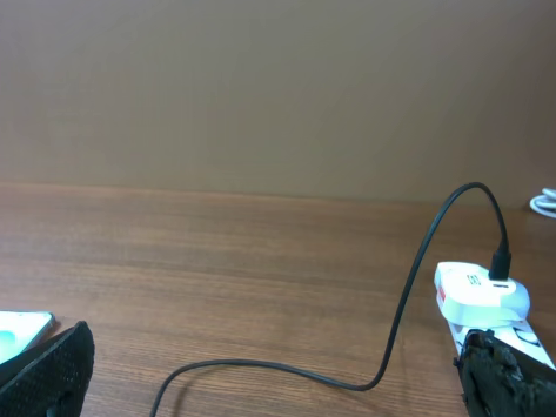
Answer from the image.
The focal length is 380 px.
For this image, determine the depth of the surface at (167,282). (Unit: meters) 0.428 m or so.
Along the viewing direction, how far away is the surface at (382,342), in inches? Somewhere near 13.6 in.
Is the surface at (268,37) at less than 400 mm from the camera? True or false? false
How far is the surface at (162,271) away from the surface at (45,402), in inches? Roughly 15.0 in in a straight line.
